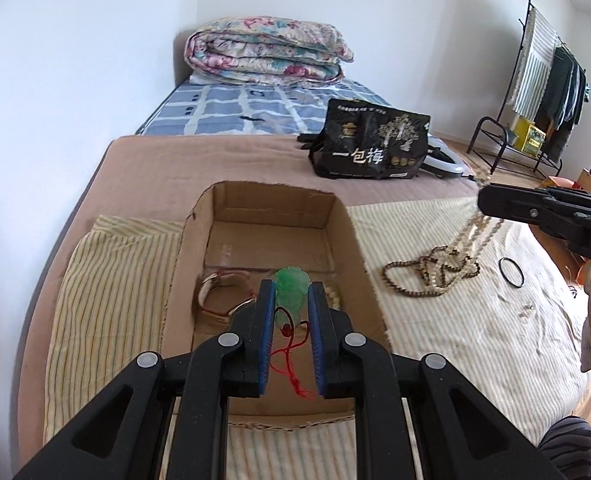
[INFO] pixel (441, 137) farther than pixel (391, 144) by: 1.44m
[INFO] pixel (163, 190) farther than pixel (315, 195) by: 0.05m
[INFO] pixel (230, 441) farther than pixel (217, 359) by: 0.10m
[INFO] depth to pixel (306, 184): 0.45m
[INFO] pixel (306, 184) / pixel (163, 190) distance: 0.24m
